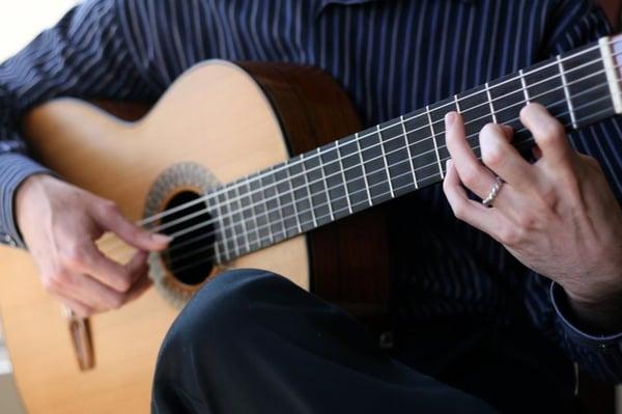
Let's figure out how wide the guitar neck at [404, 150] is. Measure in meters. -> 0.058 m
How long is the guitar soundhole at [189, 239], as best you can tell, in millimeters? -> 91 mm
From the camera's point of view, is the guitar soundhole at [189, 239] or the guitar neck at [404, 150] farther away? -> The guitar soundhole
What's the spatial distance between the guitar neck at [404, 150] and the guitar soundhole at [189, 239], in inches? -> 11.3 in
